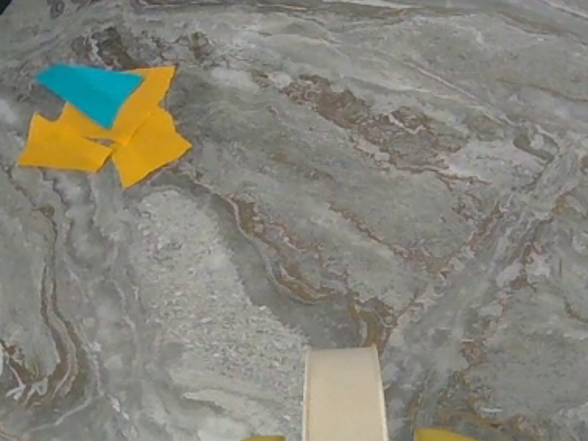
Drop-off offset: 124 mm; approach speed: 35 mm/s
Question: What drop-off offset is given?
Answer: The drop-off offset is 124 mm.

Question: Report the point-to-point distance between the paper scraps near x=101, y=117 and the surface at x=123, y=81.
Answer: 0.033 meters

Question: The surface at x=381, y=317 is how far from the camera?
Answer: 0.303 meters

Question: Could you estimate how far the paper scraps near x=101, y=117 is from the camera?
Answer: 0.404 meters

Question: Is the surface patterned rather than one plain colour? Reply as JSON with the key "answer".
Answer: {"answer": "yes"}

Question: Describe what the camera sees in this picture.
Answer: A grey, stone-patterned surface with brown veins fills most of the view. A few flat yellow-orange scraps and a teal one lie together in the upper left. At the bottom edge, a pale beige piece sticks up into the view between two bits of yellow.

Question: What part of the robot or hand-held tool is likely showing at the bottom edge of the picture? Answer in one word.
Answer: Gripper

